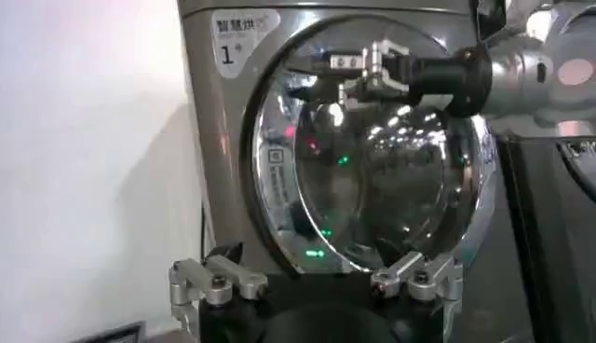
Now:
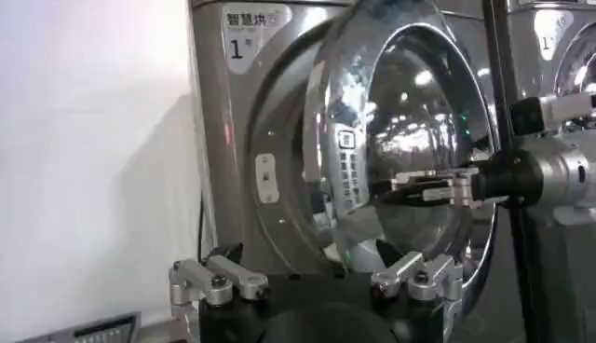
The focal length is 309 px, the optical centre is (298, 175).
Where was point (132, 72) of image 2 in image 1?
[129, 85]
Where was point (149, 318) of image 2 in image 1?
[153, 330]
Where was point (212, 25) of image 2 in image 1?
[203, 33]
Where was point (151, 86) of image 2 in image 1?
[148, 98]
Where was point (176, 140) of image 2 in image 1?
[175, 150]
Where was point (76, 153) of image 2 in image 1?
[76, 167]
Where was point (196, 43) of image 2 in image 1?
[187, 50]
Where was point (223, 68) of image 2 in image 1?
[215, 74]
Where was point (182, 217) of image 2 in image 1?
[184, 226]
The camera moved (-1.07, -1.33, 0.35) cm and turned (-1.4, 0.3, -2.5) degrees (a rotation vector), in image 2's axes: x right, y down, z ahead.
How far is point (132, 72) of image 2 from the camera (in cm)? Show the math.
Match in image 1: (129, 85)
Lens distortion: small
Corrected for the turn = (129, 85) rotated by (1.4, -0.3, 2.5) degrees = (130, 69)
Disparity in y = 69 - 72 = -3 px, too small to triangulate
Estimated depth: about 119.9 cm
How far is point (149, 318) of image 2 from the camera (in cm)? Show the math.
Match in image 1: (153, 330)
Lens distortion: small
Corrected for the turn = (153, 330) rotated by (1.4, -0.3, 2.5) degrees = (146, 315)
Disparity in x = 146 - 149 = -3 px, too small to triangulate
Estimated depth: about 111.0 cm
